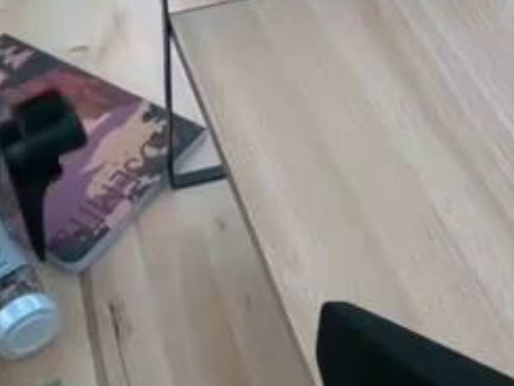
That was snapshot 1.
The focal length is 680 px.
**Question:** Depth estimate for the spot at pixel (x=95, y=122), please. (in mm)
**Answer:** Estimated at 514 millimetres.

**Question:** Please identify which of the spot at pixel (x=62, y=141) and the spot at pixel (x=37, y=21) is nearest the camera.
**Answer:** The spot at pixel (x=62, y=141) is nearer.

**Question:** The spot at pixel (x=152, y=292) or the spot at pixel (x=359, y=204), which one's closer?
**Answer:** The spot at pixel (x=359, y=204) is nearer the lens.

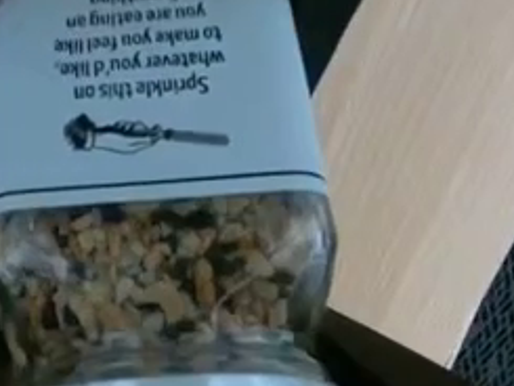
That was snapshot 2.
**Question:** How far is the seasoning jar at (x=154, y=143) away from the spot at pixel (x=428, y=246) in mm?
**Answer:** roughly 144 millimetres

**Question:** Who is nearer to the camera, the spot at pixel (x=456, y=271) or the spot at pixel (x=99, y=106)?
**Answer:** The spot at pixel (x=99, y=106), I think.

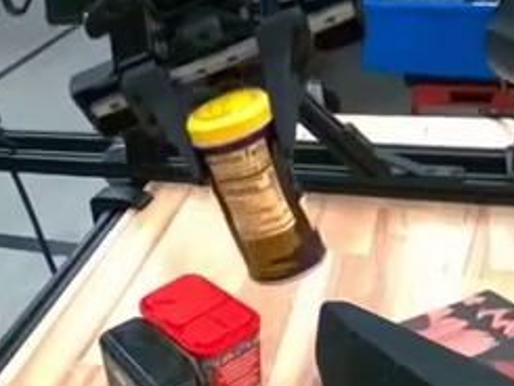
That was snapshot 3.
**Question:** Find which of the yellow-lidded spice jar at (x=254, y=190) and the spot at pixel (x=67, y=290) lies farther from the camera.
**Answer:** the spot at pixel (x=67, y=290)

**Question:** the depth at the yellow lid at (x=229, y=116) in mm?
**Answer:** 377 millimetres from the camera.

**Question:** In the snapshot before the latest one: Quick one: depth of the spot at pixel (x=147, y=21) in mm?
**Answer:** Roughly 88 millimetres from the viewpoint.

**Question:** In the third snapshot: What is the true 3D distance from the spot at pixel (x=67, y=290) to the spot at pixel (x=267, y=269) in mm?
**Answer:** I'd say 210 millimetres.

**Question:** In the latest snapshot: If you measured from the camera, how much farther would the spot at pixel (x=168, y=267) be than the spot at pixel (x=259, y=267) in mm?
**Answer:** Depth difference is 154 millimetres.

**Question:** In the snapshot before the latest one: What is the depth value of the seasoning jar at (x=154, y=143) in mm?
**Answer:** I'd say 81 millimetres.

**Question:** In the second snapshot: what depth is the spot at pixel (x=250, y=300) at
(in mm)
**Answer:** Approximately 80 millimetres.

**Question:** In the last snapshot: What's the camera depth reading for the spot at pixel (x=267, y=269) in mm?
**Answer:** Its depth is about 410 millimetres.

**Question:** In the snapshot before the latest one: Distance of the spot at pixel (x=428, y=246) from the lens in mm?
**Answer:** That's 210 millimetres.

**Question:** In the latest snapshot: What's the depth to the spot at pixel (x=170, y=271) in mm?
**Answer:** That's 560 millimetres.

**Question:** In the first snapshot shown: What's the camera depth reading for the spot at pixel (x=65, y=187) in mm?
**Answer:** It's roughly 474 millimetres from the lens.

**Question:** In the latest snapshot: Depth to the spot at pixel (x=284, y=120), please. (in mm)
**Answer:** 395 millimetres or so.

